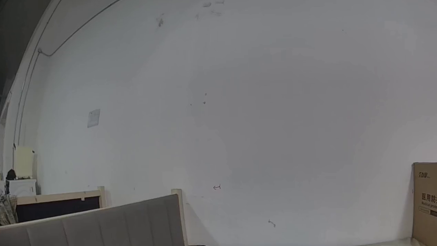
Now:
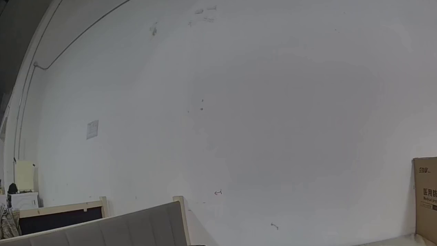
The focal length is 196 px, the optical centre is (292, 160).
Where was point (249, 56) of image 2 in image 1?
[254, 52]
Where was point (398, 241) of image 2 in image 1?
[395, 243]
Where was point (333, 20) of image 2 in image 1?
[340, 21]
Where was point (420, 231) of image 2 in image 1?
[416, 236]
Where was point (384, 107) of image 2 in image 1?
[387, 110]
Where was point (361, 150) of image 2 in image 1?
[362, 152]
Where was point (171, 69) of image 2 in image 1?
[175, 62]
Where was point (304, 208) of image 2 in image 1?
[302, 207]
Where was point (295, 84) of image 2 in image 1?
[299, 83]
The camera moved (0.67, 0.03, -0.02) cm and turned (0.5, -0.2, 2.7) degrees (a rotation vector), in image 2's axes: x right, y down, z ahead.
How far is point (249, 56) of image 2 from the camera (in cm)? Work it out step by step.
In image 1: (254, 52)
Lens distortion: too large to triangulate
Estimated depth ~ 118.5 cm
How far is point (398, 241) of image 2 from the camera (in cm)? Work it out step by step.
In image 1: (395, 243)
Lens distortion: too large to triangulate
Estimated depth ~ 101.9 cm
